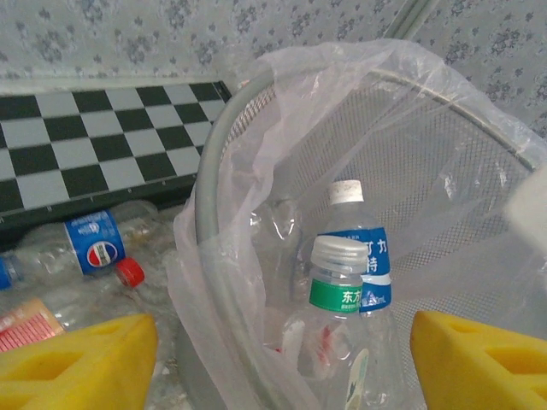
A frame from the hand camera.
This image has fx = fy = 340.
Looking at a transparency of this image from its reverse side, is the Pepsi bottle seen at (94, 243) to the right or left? right
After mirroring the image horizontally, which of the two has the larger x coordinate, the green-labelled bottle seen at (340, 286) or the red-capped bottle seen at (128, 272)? the red-capped bottle
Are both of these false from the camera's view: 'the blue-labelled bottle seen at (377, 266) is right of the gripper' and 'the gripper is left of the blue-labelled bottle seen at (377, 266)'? no
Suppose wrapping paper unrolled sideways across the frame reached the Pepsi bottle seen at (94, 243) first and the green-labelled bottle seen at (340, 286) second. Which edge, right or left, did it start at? left
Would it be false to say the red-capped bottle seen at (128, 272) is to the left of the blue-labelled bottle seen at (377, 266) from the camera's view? no
